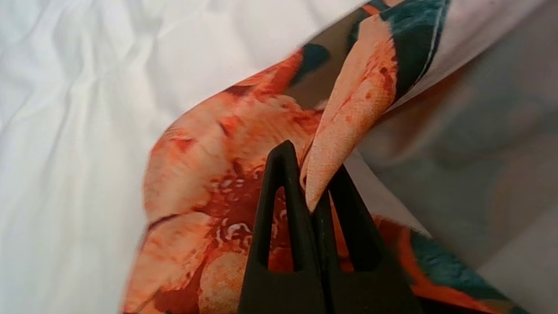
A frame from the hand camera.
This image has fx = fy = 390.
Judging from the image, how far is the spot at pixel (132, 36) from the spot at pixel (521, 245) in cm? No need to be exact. 26 centimetres.
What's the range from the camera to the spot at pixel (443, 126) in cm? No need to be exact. 19 centimetres.
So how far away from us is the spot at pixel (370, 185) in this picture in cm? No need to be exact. 19 centimetres.
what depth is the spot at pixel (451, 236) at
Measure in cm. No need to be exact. 18 centimetres.
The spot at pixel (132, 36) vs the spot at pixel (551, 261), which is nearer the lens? The spot at pixel (551, 261).
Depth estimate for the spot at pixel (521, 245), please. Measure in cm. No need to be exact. 17 centimetres.
